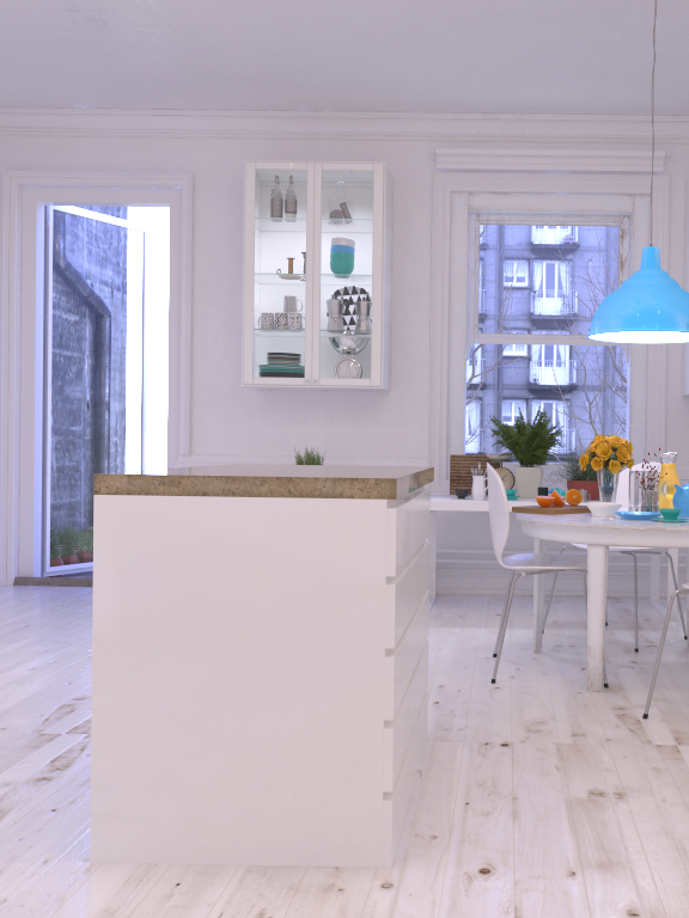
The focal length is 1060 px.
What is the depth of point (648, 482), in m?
4.361
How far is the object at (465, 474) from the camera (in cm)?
624.7
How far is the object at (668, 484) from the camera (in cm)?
461.7
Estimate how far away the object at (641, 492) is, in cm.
464.4
